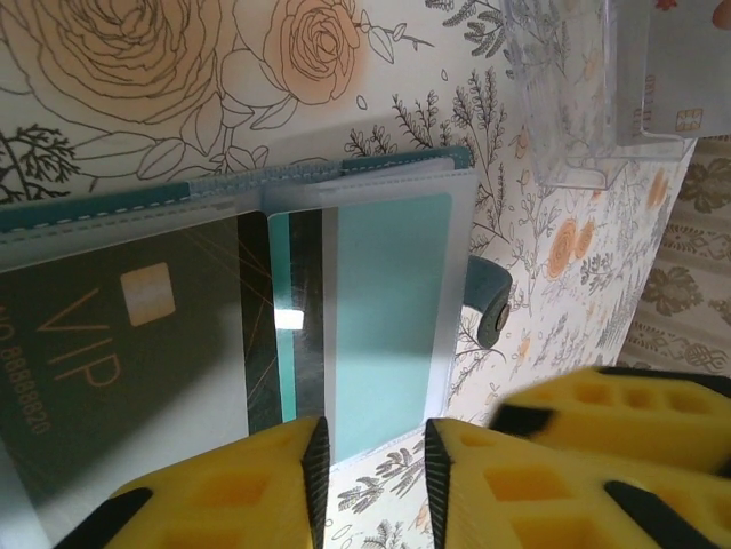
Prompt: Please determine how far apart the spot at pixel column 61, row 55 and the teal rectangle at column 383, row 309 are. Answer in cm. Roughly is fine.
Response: Roughly 9cm.

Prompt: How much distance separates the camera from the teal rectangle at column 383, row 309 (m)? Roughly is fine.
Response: Roughly 0.13m.

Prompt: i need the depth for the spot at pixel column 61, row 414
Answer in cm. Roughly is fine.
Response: Roughly 8cm from the viewpoint.

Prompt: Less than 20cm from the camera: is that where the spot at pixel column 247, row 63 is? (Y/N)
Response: Y

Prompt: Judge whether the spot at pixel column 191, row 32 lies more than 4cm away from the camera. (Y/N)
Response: Y

